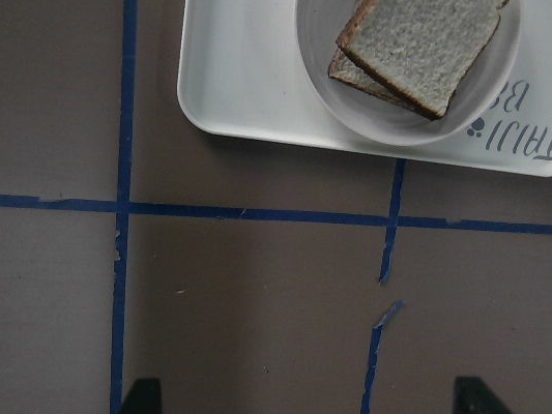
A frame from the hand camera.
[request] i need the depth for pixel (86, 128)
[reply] 14.8 inches or so.
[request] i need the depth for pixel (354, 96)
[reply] 16.2 inches or so.
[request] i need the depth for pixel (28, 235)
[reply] 15.0 inches or so.
